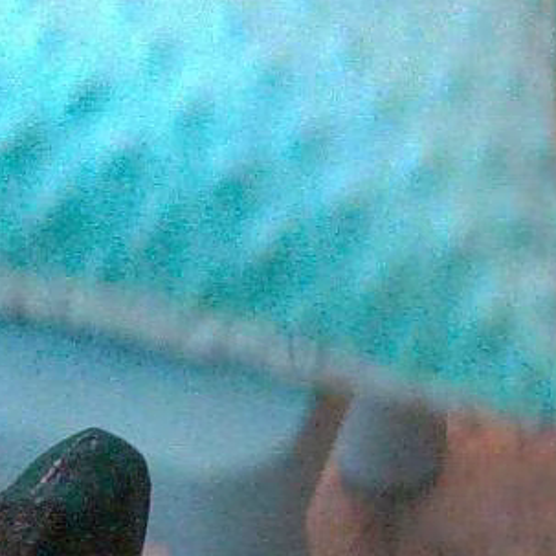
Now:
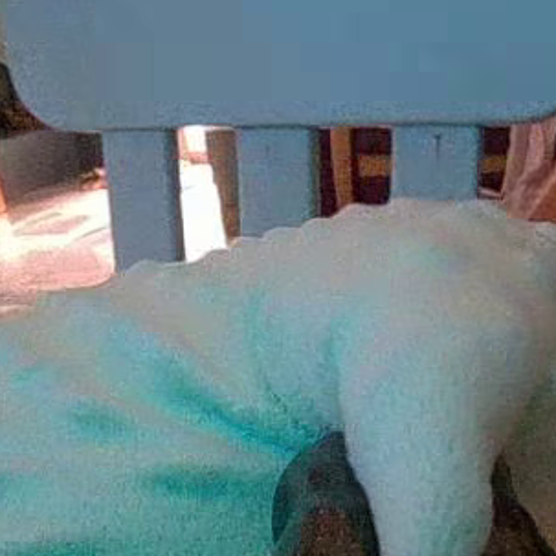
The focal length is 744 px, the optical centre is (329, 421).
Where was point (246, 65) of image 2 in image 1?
out of view
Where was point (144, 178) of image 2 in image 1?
out of view
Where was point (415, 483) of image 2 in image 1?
moved
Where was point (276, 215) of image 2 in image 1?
out of view
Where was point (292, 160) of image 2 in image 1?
out of view
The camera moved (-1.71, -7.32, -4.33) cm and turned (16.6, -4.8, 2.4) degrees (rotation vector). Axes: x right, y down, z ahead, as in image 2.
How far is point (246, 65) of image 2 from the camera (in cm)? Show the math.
Match in image 1: out of view, so can't triangulate
Depth ≈ 38.6 cm
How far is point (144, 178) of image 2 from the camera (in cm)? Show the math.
Match in image 1: out of view, so can't triangulate
Depth ≈ 44.0 cm
